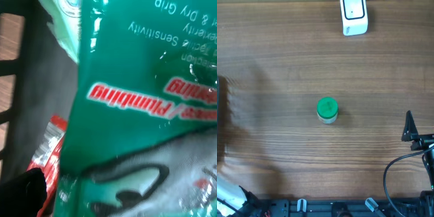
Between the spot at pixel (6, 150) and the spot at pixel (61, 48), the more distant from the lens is the spot at pixel (6, 150).
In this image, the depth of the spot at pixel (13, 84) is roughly 142 mm.
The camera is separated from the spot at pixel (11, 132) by 163 mm.
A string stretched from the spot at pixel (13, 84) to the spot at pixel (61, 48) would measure 40 mm.
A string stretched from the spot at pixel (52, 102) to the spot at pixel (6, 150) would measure 56 mm.
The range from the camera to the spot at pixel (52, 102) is 153 mm.
